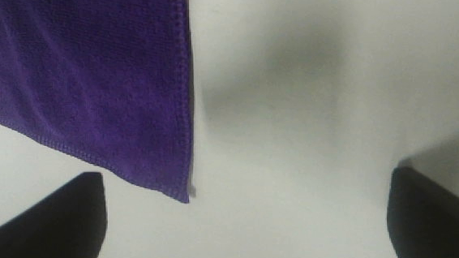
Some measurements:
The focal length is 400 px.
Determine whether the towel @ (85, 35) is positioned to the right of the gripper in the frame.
no
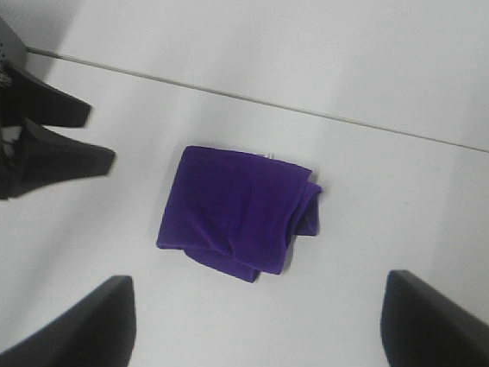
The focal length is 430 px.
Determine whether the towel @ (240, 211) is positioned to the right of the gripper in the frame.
no
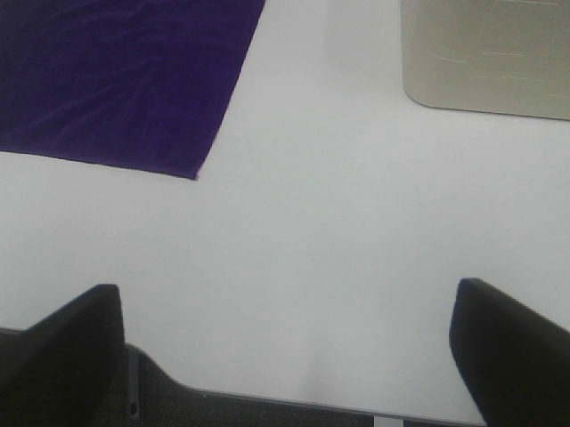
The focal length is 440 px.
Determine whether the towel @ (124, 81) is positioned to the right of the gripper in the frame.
no
